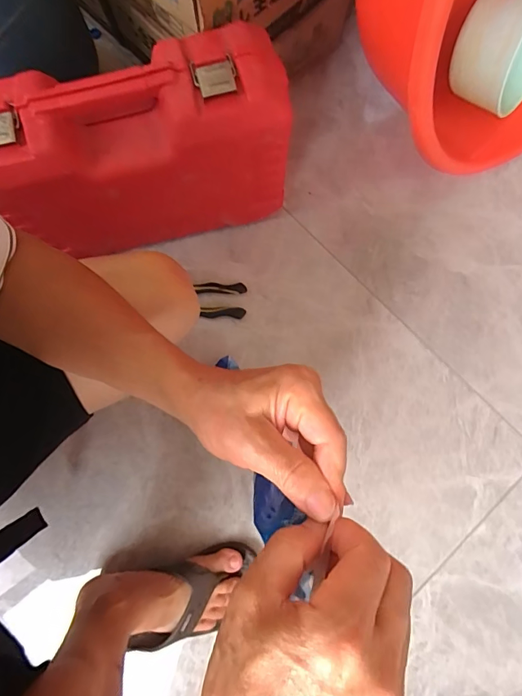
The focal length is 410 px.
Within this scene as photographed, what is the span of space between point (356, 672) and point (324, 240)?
25.11 inches

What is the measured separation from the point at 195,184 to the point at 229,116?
0.129 m

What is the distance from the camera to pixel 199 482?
680mm

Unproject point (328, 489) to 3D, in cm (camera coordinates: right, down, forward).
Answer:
(3.8, 8.0, 24.4)

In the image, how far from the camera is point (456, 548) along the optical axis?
0.651m

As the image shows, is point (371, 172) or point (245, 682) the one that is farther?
point (371, 172)

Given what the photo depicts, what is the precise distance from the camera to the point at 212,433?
261 millimetres

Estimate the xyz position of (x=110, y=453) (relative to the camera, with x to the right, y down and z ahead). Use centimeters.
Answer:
(-24.4, 16.9, 67.9)

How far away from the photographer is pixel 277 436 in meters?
0.255

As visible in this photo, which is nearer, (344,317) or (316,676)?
(316,676)

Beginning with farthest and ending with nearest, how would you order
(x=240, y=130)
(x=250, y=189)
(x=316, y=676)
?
(x=250, y=189) → (x=240, y=130) → (x=316, y=676)

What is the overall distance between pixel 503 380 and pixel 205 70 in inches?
25.01

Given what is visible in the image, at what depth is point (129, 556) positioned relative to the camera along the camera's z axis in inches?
25.90

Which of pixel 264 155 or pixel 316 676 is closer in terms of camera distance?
pixel 316 676

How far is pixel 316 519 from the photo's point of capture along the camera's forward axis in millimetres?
243

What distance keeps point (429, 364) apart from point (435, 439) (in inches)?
4.72

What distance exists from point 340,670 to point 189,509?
52.8 cm

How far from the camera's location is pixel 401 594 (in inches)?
8.30

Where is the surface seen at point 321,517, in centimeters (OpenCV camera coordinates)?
(3.4, 9.5, 24.2)

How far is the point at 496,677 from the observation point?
0.649 meters

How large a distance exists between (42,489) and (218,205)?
530mm

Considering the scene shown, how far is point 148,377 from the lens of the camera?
0.299 m

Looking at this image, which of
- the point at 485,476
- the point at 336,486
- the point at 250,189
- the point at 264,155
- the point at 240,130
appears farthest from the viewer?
the point at 485,476
